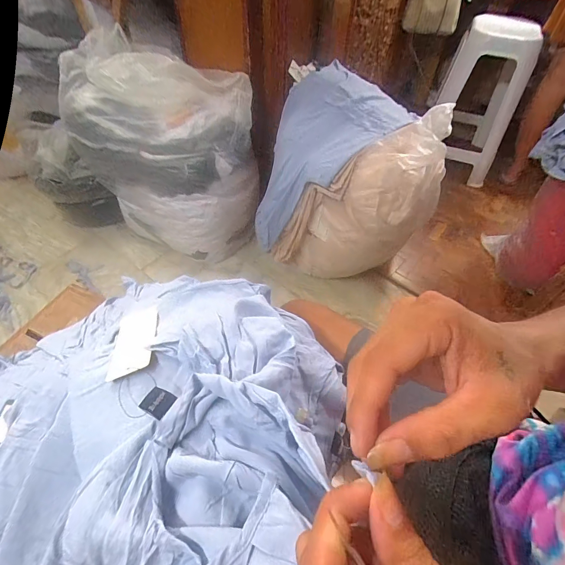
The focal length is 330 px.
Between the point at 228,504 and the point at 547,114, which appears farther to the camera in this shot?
the point at 547,114

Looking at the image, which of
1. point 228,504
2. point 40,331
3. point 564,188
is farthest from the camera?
point 564,188

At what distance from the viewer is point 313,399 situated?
0.396 metres

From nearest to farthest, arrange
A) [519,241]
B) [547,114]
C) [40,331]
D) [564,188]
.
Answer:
1. [40,331]
2. [564,188]
3. [519,241]
4. [547,114]

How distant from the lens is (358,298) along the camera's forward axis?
48.94 inches

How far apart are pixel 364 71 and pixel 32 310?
5.687 feet

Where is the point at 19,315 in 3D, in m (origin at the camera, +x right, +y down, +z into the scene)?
(-0.892, 0.112, 1.129)

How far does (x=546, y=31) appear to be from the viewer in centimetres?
132.3

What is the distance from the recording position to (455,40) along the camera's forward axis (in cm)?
173.7

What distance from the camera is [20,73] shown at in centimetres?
126.8

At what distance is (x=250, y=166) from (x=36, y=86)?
0.941 m

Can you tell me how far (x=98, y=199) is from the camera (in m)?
1.285

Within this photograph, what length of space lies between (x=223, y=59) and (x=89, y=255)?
876mm

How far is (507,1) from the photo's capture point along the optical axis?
57.87 inches

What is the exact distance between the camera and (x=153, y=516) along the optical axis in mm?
257

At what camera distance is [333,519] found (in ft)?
0.481

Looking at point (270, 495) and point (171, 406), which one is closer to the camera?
point (270, 495)

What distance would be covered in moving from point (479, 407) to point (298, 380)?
254mm

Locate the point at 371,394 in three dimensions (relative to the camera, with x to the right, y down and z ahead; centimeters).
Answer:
(4.6, 5.8, 17.1)

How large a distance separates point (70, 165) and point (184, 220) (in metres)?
0.466

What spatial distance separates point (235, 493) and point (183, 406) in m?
0.084

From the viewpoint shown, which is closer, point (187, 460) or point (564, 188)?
point (187, 460)

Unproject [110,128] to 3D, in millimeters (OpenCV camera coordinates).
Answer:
(-509, -455, 982)
